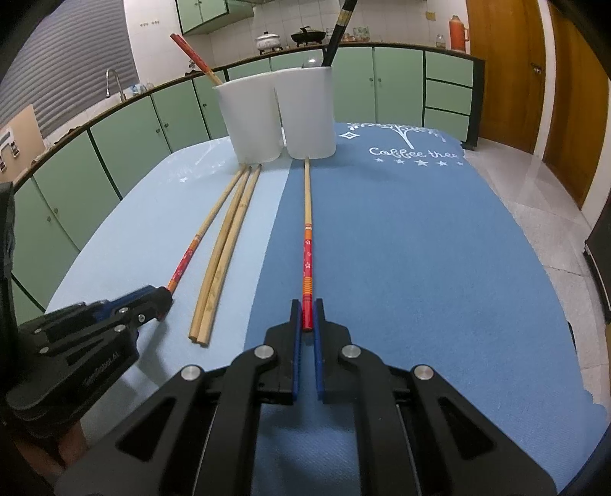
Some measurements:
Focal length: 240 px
Q: Please tell me the depth of the spot at pixel column 325, row 75 as seen from the camera. No need to be exact. Tell me briefly.
A: Approximately 21 centimetres.
Q: What distance is there between the spot at pixel column 325, row 75 and the spot at pixel column 414, row 364? No need to be exact. Tell me briefly.
A: Looks like 28 centimetres.
Q: i need the depth for the spot at pixel column 428, row 108
No need to be exact. Tell me briefly.
A: Around 133 centimetres.
Q: How much deeper does the spot at pixel column 476, row 193 sit in the image than the spot at pixel column 414, row 364? No need to be exact. Tell me briefly.
A: Just about 10 centimetres.
Q: How far is it from the spot at pixel column 476, row 193 over to the spot at pixel column 324, row 66? No need to be exact. Tell me briefly.
A: ~22 centimetres
